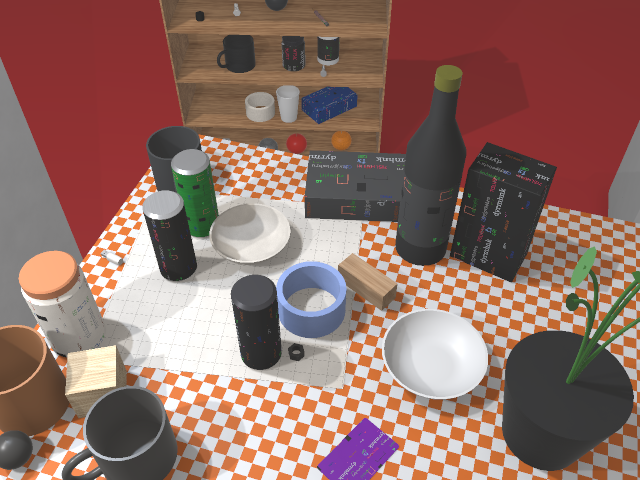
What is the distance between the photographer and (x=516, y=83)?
99.93 inches

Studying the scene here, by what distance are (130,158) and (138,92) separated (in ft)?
1.24

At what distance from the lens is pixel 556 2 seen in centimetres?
294.7

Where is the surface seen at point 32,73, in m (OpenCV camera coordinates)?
(-1.114, -0.645, 2.593)

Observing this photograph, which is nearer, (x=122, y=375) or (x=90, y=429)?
(x=90, y=429)

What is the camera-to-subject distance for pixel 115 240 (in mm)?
1003

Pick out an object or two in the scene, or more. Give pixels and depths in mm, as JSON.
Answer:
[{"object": "can", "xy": [196, 190], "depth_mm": 929}, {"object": "jar", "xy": [62, 302], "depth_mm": 779}]

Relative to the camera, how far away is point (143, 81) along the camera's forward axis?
2555 millimetres

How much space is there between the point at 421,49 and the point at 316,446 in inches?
86.76

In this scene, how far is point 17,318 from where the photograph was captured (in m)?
1.41

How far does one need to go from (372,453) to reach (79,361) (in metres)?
0.36

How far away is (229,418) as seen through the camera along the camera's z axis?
807mm

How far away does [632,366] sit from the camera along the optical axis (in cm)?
85.4

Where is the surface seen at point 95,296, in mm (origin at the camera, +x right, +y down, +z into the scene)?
(-313, 79, 932)

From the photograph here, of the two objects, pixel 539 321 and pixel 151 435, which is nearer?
pixel 151 435

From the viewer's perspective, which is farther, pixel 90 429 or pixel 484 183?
pixel 484 183

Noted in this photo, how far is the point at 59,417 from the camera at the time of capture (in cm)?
80.5

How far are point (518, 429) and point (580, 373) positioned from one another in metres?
0.09
